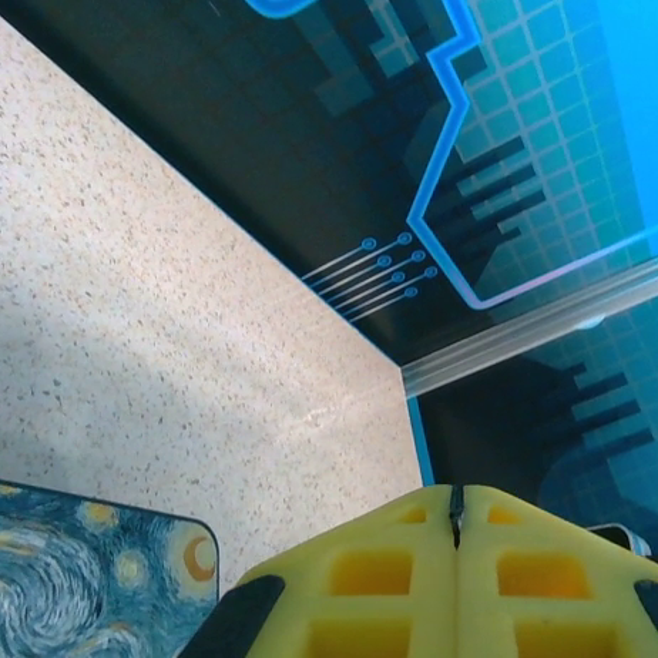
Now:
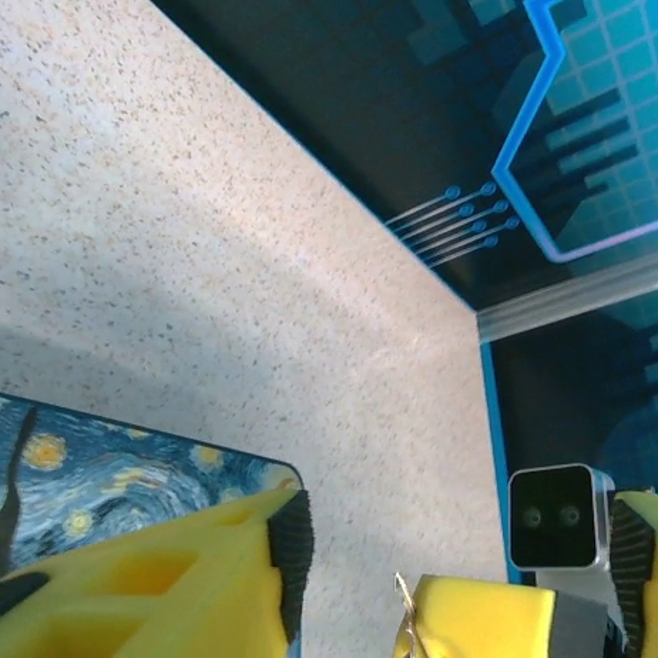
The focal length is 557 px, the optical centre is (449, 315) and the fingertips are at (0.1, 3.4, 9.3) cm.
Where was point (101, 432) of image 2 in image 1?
out of view
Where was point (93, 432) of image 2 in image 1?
out of view
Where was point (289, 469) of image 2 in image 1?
[201, 526]
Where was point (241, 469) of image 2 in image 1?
[141, 528]
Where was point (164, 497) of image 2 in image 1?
[41, 565]
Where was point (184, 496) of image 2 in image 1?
[67, 562]
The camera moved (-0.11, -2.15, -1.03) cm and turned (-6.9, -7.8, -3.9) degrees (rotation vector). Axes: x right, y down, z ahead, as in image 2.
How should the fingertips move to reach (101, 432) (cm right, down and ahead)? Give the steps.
Same point in image 1: out of view, so can't triangulate
Depth ~ 20.8 cm
Right of the camera ~ -13.2 cm
Down from the camera ~ 4.4 cm
Offset = (right, down, depth) - fingertips = (-13.2, 4.4, 20.8) - (0.1, 3.4, 9.3) = (-13.3, 1.0, 11.5) cm
Between the fingers? no
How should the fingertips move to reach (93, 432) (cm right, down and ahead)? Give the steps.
Same point in image 1: out of view, so can't triangulate
Depth ~ 20.5 cm
Right of the camera ~ -13.3 cm
Down from the camera ~ 4.4 cm
Offset = (right, down, depth) - fingertips = (-13.3, 4.4, 20.5) - (0.1, 3.4, 9.3) = (-13.4, 1.0, 11.2) cm
Between the fingers? no
